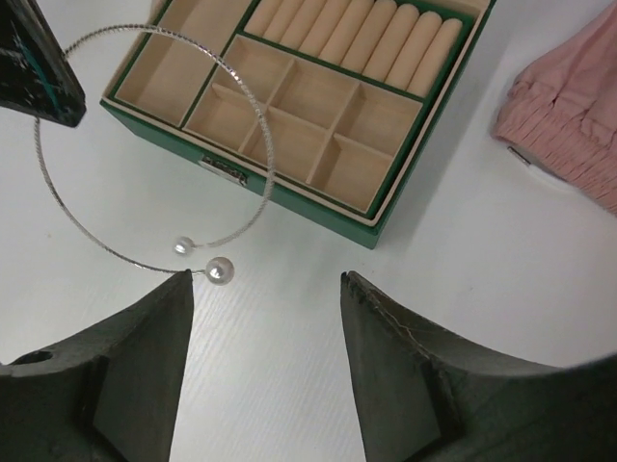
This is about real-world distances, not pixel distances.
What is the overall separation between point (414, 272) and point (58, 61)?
0.254m

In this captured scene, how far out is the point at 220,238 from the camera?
1.088 feet

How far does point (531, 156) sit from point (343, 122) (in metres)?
0.144

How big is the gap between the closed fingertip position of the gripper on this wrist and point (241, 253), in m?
0.182

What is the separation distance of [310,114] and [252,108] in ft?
0.137

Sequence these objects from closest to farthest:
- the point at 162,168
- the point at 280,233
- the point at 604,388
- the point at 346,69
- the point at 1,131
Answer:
the point at 604,388 → the point at 346,69 → the point at 280,233 → the point at 162,168 → the point at 1,131

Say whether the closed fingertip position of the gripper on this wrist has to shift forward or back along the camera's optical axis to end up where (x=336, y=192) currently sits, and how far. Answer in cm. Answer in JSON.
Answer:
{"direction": "forward", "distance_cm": 13.3}

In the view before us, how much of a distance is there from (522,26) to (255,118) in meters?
0.225

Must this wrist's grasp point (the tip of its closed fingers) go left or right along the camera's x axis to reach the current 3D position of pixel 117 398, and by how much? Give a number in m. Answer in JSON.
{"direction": "left", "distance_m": 0.019}

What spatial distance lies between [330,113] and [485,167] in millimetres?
125

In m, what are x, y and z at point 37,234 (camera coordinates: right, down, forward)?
(-0.241, 0.003, 0.348)

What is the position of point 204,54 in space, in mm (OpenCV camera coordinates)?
(-81, -137, 317)

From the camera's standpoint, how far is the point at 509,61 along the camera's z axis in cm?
33.7

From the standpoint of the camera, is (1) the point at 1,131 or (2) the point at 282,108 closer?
(2) the point at 282,108

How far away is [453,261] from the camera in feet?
1.019

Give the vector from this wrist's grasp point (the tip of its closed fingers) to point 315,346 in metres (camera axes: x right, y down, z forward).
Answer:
(0.020, 0.067, 0.159)

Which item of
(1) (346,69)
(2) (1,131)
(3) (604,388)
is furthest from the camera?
(2) (1,131)

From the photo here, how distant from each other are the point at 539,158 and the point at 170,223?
0.277 m

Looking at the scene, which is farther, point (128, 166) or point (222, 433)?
point (128, 166)

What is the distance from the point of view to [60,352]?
0.239 ft

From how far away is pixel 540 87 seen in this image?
29.2 centimetres

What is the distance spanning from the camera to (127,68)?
30.3 cm

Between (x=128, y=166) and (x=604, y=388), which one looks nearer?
(x=604, y=388)

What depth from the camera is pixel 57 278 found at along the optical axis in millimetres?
337

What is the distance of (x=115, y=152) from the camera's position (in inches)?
14.03

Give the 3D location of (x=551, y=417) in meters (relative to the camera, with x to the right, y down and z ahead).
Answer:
(0.025, 0.019, 0.045)

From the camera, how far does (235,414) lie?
30.3cm
